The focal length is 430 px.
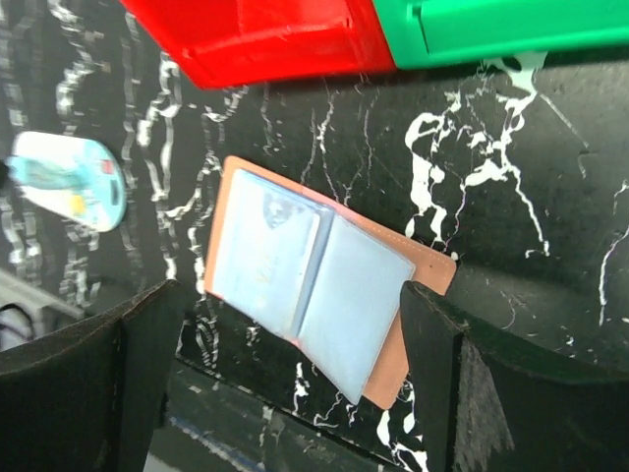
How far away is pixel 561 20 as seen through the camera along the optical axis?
14.7 cm

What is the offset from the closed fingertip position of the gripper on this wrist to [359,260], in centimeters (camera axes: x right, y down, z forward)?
(3.4, -0.6, 9.1)

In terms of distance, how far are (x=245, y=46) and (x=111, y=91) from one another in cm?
17.8

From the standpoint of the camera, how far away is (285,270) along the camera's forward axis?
269 mm

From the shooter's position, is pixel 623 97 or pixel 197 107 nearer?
pixel 623 97

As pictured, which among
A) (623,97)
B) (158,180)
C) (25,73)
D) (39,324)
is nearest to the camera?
(623,97)

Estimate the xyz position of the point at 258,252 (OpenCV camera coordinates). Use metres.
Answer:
(-0.036, 0.011, 0.276)

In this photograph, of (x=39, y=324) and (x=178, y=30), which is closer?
(x=178, y=30)

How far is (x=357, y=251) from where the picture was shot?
0.786ft

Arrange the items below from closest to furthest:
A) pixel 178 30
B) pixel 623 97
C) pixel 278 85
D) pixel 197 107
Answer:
pixel 623 97, pixel 178 30, pixel 278 85, pixel 197 107

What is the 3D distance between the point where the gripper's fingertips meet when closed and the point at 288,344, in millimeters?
157

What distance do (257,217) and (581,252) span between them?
17.6 centimetres

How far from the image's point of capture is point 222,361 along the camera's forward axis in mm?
336

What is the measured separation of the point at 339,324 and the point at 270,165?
0.107 meters

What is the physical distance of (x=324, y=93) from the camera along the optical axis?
0.241 m

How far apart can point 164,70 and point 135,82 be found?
0.033 m

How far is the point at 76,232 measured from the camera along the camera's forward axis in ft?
1.327

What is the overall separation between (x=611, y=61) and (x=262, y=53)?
0.497 ft

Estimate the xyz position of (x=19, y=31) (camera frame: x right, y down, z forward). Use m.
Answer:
(-0.267, -0.184, 0.381)

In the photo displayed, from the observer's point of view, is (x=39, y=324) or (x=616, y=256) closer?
(x=616, y=256)

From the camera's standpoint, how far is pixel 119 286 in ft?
1.265

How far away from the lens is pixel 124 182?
35.0cm

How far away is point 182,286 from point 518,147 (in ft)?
0.852

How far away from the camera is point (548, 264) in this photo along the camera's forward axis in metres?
0.200

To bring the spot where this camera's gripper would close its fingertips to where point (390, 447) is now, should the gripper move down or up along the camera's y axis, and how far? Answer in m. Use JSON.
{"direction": "down", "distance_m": 0.116}

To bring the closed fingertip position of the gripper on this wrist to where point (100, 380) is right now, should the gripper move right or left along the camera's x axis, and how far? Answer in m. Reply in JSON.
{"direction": "left", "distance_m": 0.036}

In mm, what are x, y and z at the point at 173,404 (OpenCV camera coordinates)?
(-130, 155, 388)
